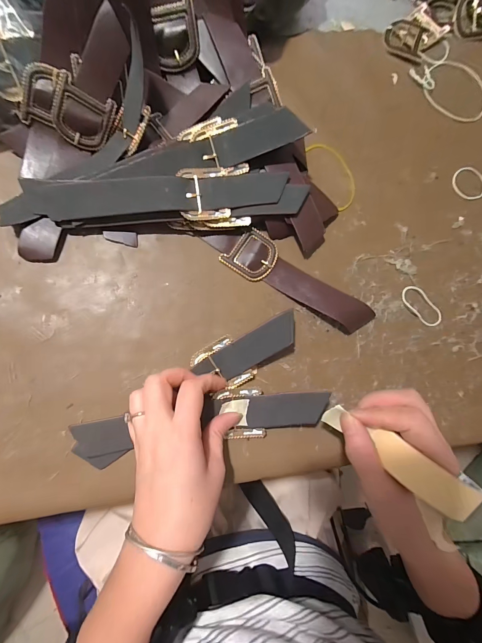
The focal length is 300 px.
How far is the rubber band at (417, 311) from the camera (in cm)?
31.6
